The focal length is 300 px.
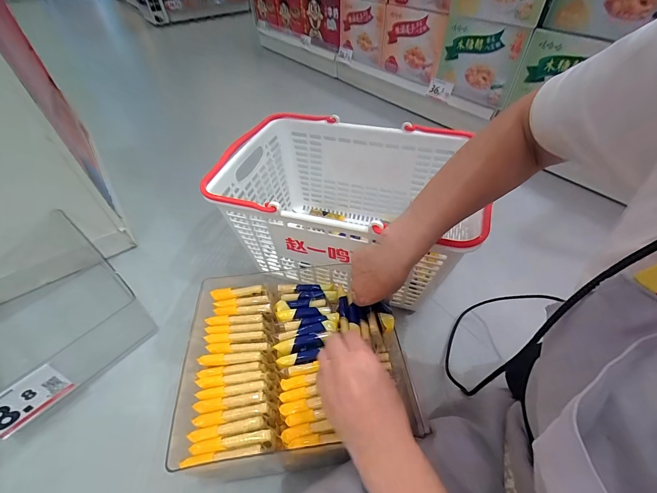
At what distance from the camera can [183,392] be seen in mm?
398

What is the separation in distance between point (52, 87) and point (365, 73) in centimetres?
121.9

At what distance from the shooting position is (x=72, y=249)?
2.278ft

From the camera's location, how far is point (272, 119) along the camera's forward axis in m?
0.713

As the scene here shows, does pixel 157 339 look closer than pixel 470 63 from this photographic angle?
Yes

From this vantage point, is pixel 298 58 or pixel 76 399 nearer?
pixel 76 399

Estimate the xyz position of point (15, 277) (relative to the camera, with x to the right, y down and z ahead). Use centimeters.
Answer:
(-68.3, 6.8, 65.9)

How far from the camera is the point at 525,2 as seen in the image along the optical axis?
764mm

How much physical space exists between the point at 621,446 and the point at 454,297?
0.624 metres

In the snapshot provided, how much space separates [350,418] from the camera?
0.888 ft

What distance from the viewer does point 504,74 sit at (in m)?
0.922

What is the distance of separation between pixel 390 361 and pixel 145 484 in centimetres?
40.7

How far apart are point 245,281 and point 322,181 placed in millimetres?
327

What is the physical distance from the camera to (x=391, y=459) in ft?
0.793

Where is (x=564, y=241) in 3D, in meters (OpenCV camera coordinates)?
(0.584, -0.012, 0.747)

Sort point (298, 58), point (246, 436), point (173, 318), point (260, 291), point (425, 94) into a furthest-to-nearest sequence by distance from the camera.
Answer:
point (298, 58)
point (425, 94)
point (173, 318)
point (260, 291)
point (246, 436)

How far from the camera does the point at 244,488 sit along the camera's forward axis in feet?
1.452

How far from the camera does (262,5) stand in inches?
85.04

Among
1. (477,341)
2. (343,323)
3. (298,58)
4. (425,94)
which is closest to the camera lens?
(343,323)

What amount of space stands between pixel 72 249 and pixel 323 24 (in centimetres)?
163.8

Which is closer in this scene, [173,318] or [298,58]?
[173,318]

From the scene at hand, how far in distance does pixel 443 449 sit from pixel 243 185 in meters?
0.555

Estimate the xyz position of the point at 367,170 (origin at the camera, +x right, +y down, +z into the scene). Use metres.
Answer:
(0.096, -0.187, 0.747)
